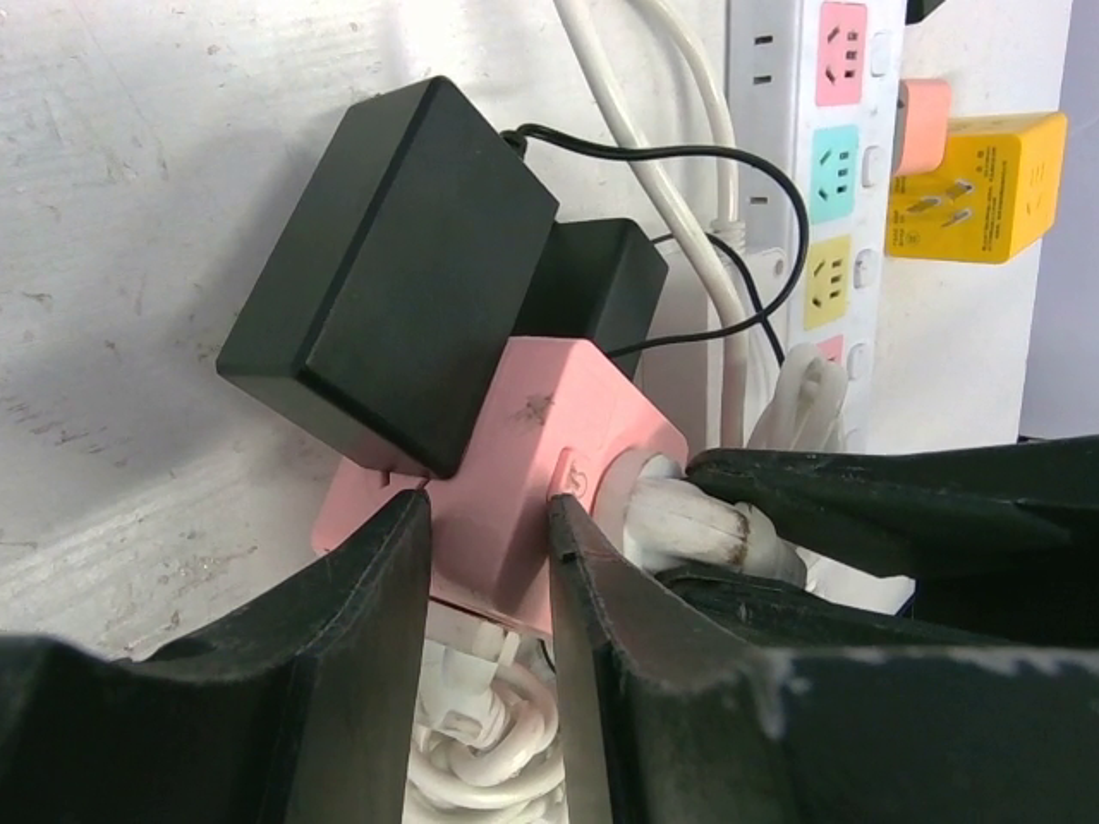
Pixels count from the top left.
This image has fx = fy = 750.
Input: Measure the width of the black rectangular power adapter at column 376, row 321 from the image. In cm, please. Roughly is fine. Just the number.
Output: 5
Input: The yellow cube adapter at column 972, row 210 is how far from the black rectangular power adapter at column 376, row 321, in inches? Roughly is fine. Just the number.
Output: 13
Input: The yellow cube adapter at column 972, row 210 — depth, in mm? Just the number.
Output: 353
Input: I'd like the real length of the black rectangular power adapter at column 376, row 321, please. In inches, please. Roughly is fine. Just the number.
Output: 3
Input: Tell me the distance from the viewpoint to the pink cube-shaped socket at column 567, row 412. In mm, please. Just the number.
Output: 152
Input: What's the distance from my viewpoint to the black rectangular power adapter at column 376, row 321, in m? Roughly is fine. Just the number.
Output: 0.14
